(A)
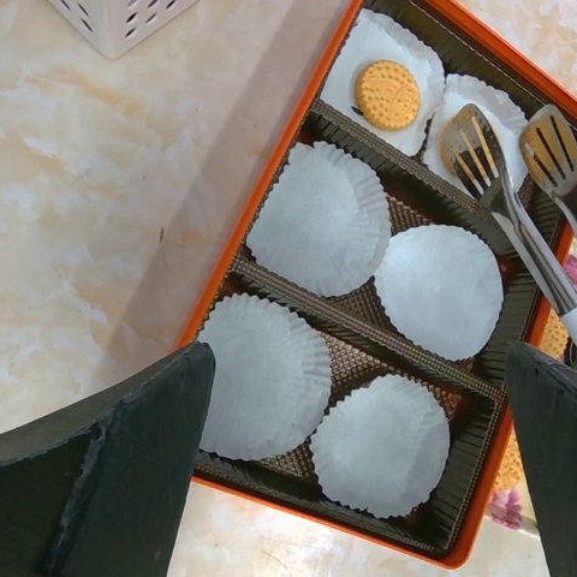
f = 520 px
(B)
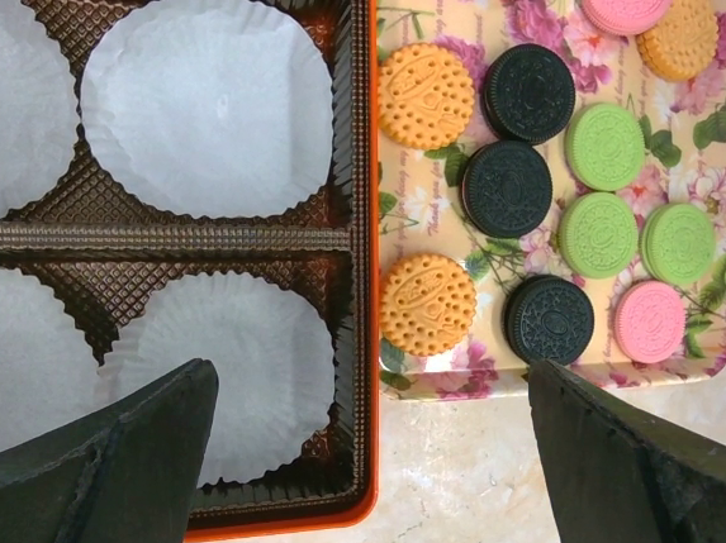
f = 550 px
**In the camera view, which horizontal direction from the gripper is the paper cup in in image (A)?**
right

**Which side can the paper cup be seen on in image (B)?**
left

